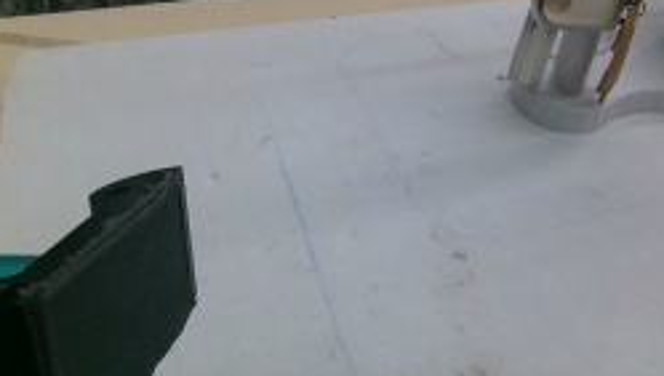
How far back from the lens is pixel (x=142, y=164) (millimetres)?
It's about 291 millimetres away.
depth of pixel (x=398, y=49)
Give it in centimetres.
Roughly 36.7 centimetres.
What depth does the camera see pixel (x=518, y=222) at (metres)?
Maybe 0.263 metres.
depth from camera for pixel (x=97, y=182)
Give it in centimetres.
Looks like 28.3 centimetres.
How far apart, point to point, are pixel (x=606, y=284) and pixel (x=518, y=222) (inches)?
They're about 1.8 inches apart.
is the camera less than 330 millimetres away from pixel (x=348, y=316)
yes
